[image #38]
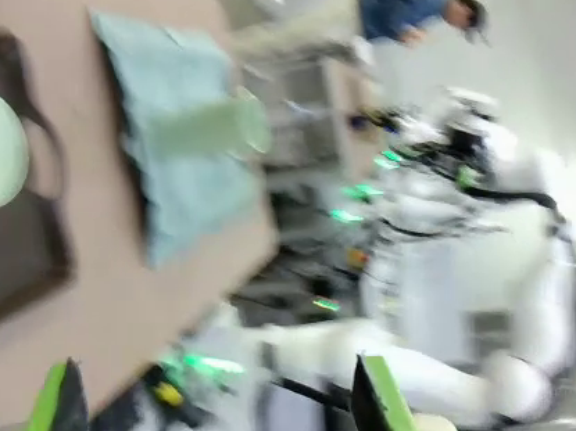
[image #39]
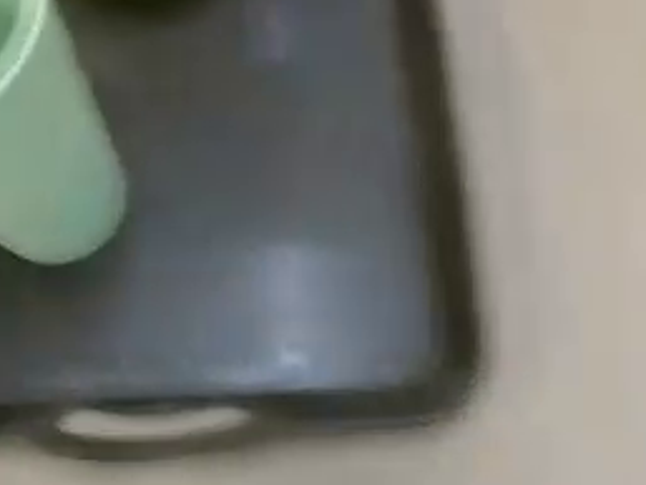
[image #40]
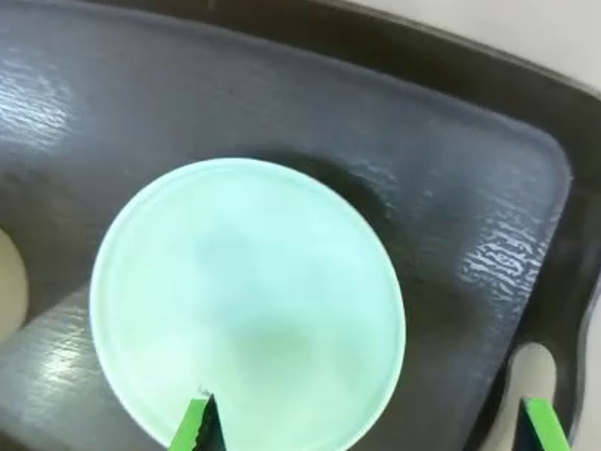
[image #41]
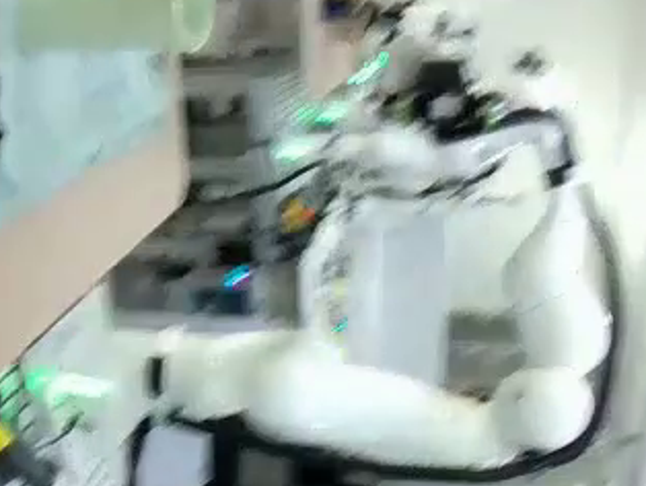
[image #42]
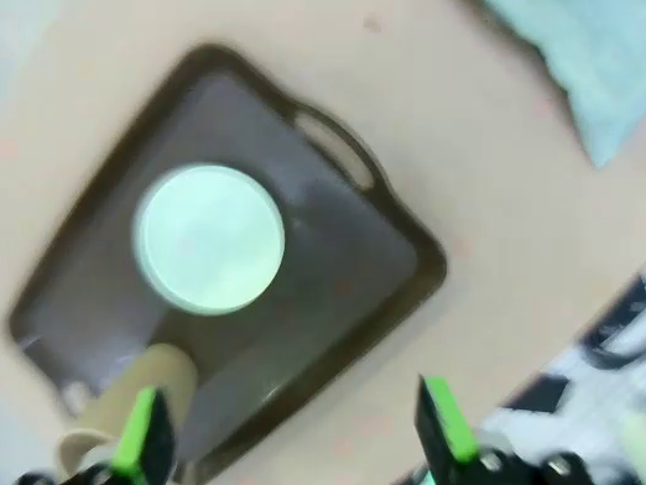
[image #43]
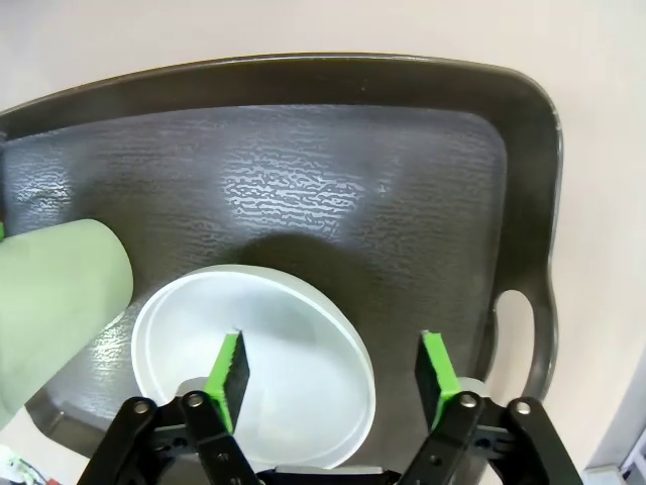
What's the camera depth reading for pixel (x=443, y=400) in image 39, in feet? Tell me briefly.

Roughly 1.2 ft from the viewpoint.

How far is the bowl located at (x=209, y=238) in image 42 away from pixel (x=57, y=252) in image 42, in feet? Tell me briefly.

Around 0.6 ft, point to point.

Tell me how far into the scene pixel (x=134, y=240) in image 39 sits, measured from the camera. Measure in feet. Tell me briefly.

Pixel (x=134, y=240) in image 39 sits about 1.3 ft away.

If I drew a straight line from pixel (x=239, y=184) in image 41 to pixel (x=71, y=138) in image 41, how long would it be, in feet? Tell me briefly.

Just about 6.0 ft.

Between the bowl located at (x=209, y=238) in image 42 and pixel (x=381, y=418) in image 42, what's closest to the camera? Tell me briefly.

The bowl located at (x=209, y=238) in image 42, by the look of it.

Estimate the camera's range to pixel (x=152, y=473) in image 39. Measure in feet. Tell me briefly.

It's about 1.2 ft away.

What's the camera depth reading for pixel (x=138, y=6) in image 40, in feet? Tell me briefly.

Depth: 0.8 ft.

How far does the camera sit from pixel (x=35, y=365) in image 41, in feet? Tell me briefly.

Looks like 3.1 ft.

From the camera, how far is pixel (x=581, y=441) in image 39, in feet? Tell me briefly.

Pixel (x=581, y=441) in image 39 sits about 1.3 ft away.

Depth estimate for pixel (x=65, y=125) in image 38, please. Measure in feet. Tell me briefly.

The camera is 1.9 ft from pixel (x=65, y=125) in image 38.

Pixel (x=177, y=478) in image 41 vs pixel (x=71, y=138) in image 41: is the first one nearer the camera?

no

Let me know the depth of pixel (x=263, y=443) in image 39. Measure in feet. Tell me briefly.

Maybe 1.3 ft.

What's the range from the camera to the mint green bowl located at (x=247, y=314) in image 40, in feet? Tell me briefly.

The depth is 0.6 ft.

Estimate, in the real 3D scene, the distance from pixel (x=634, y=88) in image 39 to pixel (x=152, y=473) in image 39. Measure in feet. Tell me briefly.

Looks like 1.0 ft.

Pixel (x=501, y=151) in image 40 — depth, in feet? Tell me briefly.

Pixel (x=501, y=151) in image 40 sits about 0.7 ft away.

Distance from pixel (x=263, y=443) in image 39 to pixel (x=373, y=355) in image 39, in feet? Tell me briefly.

Roughly 0.2 ft.

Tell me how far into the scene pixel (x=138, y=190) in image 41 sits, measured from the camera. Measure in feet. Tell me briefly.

3.1 ft, roughly.

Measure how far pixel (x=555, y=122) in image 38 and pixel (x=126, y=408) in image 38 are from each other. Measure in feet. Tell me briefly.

Around 16.1 ft.

